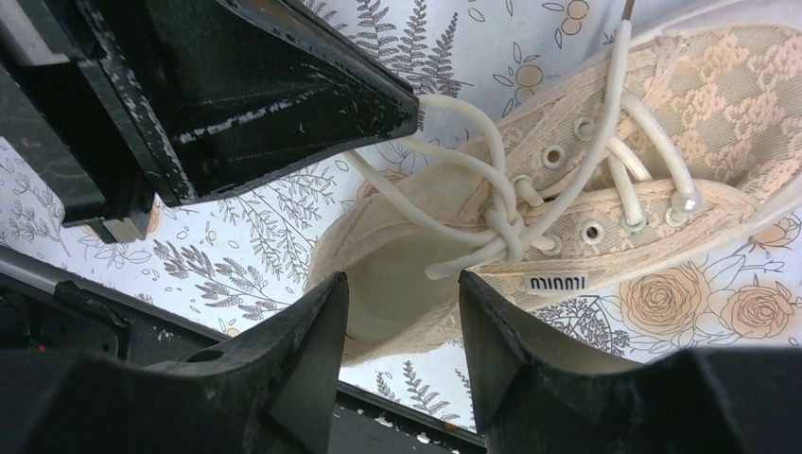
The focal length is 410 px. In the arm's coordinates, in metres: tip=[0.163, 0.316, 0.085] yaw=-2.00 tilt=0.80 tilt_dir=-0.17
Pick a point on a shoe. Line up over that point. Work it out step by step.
Shoe: at (644, 158)
Going straight down, the gripper lands at: (412, 273)
Offset right in the image ≈ 0.085 m
Offset up in the image ≈ 0.044 m
Image right, in the arm's axes = (cos(yaw), sin(yaw)) = (cos(-2.00), sin(-2.00)) = (-0.416, -0.909)
Image up, in the arm's axes = (-sin(yaw), cos(yaw)) = (0.909, -0.416)
Move = offset right · image right + offset up · image up = 0.085 · (-0.416, -0.909) + 0.044 · (0.909, -0.416) = (0.005, -0.096) m
Target = tip + move = (0.163, 0.316) + (0.005, -0.096) = (0.168, 0.220) m
Length of the move = √(0.005² + (-0.096)²) = 0.096 m
Lined up before moving (within 0.02 m)? 0.096 ≥ 0.02, so no
